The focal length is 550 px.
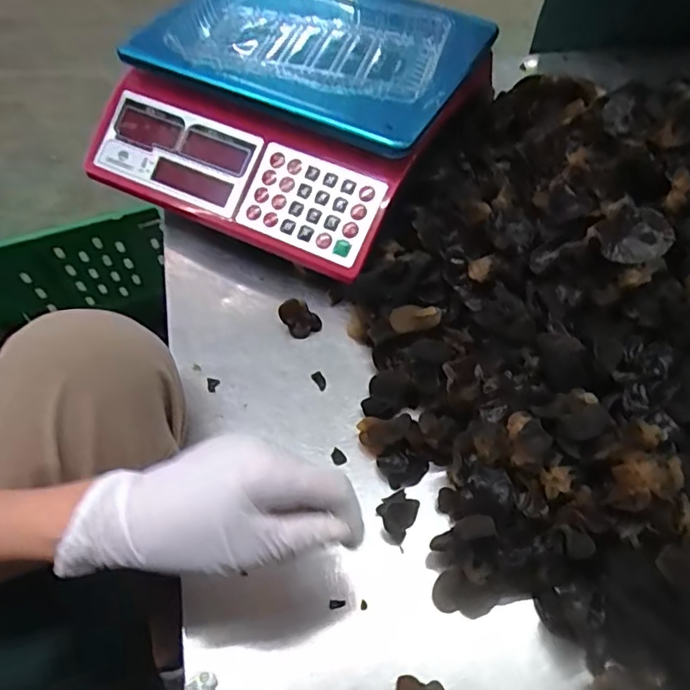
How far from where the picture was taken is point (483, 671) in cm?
32.6

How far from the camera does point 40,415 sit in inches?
13.22

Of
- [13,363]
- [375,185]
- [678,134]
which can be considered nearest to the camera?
[13,363]

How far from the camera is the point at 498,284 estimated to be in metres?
0.425

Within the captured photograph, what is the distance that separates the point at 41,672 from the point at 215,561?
154 mm

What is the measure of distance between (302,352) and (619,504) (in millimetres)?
271

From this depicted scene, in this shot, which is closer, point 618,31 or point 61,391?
point 61,391

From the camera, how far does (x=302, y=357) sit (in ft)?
1.547

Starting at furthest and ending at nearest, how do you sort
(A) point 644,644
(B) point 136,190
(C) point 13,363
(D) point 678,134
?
(B) point 136,190 > (D) point 678,134 > (C) point 13,363 > (A) point 644,644

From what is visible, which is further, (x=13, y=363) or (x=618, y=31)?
(x=618, y=31)

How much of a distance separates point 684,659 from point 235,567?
10.59 inches

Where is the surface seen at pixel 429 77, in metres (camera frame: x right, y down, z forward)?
(0.072, -0.225, 0.488)

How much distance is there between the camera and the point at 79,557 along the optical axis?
0.841 feet

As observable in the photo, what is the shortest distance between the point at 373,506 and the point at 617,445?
17.1 centimetres

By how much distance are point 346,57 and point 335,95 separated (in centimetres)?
8.3

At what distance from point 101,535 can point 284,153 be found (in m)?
0.365

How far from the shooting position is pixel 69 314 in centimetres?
37.4

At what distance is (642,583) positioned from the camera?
0.322 metres

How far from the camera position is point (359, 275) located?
0.476 meters

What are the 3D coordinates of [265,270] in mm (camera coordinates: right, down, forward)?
(-73, -68, 530)

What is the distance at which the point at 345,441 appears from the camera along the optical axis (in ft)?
1.398

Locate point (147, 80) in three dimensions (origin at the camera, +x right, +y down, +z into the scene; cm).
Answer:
(-18.0, -24.1, 54.6)

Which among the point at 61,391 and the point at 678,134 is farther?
the point at 678,134
